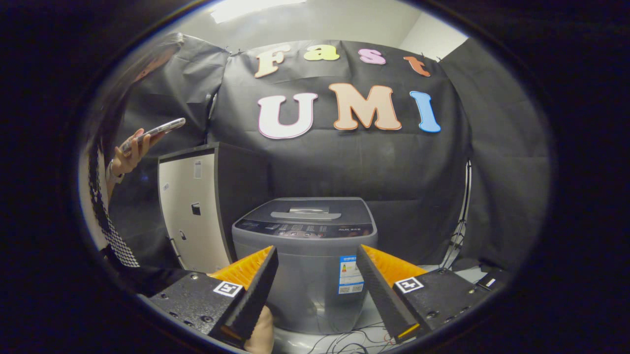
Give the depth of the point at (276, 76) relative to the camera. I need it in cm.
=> 70.2 cm.
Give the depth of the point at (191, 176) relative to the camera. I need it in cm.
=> 33.2 cm.
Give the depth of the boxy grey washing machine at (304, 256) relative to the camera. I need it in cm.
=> 33.3 cm.
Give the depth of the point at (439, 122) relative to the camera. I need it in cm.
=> 65.3 cm.
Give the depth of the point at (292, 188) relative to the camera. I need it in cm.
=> 71.2 cm.
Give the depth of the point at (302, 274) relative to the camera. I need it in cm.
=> 33.6 cm.
